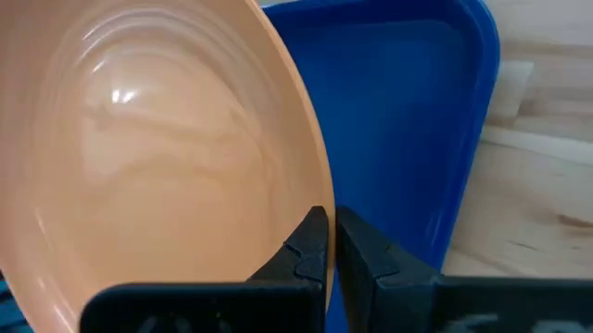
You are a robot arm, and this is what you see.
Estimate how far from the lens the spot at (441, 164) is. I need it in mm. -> 229 mm
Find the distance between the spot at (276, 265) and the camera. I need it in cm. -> 6.4 cm
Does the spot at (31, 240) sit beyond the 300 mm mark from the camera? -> no
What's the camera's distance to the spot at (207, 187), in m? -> 0.157 m
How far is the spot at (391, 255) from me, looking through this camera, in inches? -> 2.7 in
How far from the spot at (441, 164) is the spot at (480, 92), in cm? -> 5.9 cm
